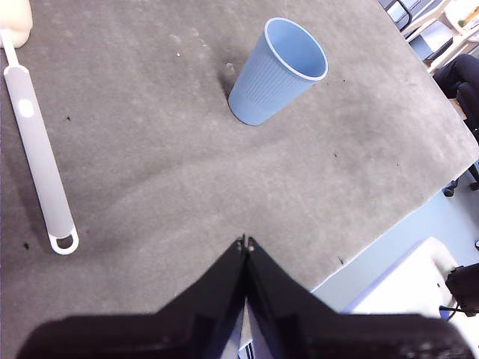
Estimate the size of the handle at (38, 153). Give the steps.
True size: about 16.2 cm
Opposite edges: (12, 65), (68, 253)
Size in pixels = sqrt((68 - 12)^2 + (253 - 65)^2) = 196 px
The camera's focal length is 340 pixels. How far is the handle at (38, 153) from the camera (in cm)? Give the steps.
Depth = focal length * true size / size in pixels = 340 * 16.2 / 196 = 28.1 cm
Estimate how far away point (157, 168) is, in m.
0.33
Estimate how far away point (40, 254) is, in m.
0.25
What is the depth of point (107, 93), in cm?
34.3
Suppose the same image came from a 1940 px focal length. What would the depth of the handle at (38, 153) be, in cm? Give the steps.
Depth = focal length * true size / size in pixels = 1940 * 16.2 / 196 = 160.3 cm
